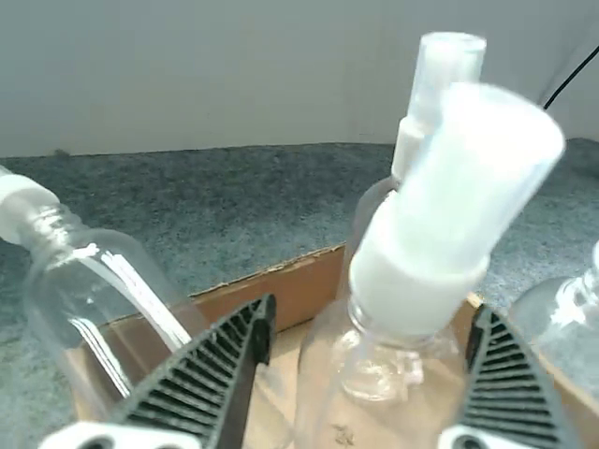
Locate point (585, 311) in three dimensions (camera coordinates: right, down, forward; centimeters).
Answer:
(6.9, 2.2, 10.7)

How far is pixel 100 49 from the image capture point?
0.942 feet

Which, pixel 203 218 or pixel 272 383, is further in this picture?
pixel 203 218

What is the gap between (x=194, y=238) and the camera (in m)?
0.262

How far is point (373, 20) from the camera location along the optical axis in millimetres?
322

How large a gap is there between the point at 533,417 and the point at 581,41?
415 millimetres

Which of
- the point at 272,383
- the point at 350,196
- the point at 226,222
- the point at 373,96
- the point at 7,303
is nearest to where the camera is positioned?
the point at 272,383

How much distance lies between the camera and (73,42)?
11.05 inches

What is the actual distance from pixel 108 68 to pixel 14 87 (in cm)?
6.3

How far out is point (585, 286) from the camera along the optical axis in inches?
4.20

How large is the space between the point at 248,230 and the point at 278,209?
0.100ft

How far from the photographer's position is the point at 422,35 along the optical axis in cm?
34.0

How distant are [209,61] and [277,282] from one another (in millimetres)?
197

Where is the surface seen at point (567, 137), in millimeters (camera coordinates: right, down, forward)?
(268, -92, 442)

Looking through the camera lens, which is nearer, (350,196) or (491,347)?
(491,347)

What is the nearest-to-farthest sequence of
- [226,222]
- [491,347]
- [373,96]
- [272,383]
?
[491,347] < [272,383] < [226,222] < [373,96]

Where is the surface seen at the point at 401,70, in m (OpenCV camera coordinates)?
(0.076, -0.129, 0.353)

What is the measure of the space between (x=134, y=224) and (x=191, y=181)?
58 mm

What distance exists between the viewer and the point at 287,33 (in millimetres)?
312

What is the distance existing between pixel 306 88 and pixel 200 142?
0.320 feet

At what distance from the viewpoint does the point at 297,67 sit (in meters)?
0.329

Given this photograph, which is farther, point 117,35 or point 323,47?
point 323,47

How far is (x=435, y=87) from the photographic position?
0.384ft
